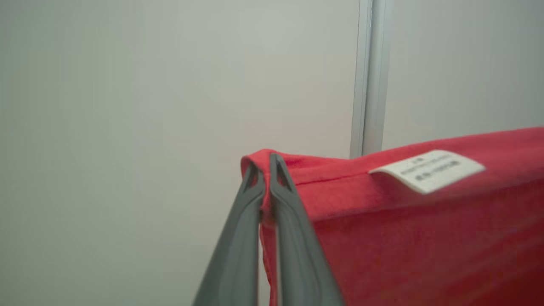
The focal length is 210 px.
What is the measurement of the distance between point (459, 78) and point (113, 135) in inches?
28.63

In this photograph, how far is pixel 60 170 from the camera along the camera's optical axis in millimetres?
333

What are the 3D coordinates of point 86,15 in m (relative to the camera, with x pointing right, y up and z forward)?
(-0.314, 0.224, 0.333)

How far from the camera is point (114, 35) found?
34.2 centimetres

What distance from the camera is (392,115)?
1.463 ft

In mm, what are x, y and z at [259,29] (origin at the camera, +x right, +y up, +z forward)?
(-21, 225, 391)

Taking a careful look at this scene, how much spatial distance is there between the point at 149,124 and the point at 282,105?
0.788ft

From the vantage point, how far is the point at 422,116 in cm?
45.7

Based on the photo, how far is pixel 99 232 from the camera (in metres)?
0.348

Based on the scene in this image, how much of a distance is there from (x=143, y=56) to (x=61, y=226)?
32.5 centimetres

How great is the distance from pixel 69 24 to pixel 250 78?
31.8 cm

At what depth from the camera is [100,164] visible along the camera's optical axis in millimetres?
343

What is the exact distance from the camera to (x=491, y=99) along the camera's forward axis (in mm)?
478

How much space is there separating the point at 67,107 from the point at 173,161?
7.57 inches

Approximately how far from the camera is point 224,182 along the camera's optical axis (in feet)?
1.249

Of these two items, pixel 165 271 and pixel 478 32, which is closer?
pixel 165 271

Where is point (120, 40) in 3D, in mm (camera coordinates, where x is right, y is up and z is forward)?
(-257, 183, 344)

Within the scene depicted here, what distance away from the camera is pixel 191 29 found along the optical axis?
0.369m

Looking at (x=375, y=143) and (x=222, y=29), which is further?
(x=375, y=143)

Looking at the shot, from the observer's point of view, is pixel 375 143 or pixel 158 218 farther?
pixel 375 143

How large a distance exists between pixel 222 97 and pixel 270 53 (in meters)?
0.125
